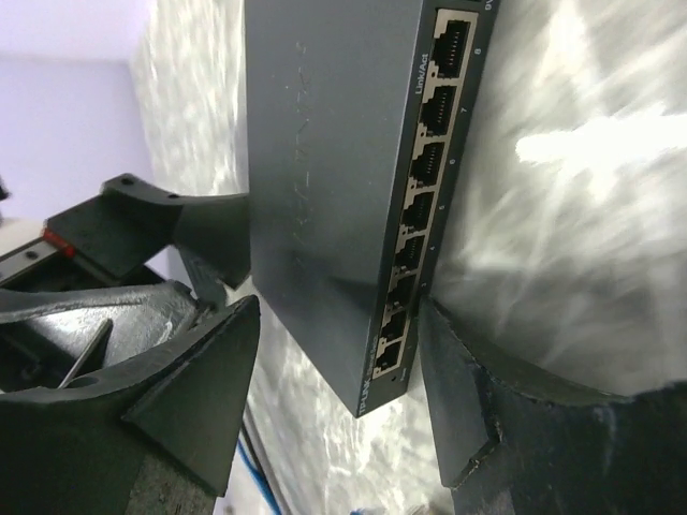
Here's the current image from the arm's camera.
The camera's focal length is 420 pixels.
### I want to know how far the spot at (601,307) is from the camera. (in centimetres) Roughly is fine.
I'd say 10 cm.

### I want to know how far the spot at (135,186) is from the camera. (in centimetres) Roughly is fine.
I'd say 25 cm.

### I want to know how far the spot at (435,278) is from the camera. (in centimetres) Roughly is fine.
I'd say 14 cm.

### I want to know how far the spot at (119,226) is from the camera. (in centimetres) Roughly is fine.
I'd say 25 cm.

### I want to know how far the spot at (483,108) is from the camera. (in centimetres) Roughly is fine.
I'd say 11 cm.

